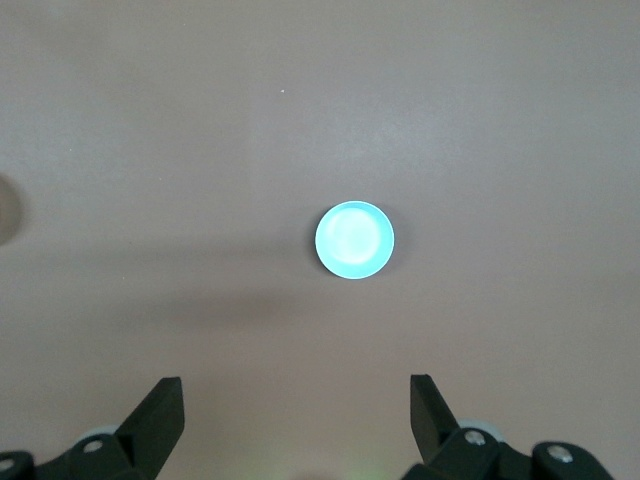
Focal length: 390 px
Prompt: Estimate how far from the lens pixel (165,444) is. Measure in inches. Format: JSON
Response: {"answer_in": 5}

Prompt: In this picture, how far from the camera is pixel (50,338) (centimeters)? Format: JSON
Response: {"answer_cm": 65}

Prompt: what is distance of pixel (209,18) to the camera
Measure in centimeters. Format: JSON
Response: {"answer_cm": 58}

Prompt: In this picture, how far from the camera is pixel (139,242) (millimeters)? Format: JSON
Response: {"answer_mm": 626}

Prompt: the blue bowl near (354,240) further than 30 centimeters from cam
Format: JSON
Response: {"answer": true}

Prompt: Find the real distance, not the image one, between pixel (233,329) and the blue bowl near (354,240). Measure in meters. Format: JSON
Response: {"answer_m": 0.25}

